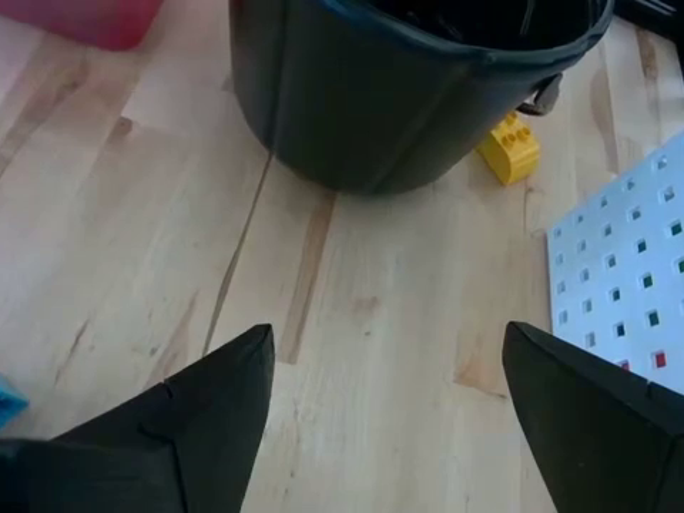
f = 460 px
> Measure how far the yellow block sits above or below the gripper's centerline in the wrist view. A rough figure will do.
Roughly 2 cm up.
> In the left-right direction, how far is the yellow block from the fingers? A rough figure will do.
10 cm right or so.
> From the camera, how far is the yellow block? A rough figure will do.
About 32 cm from the camera.
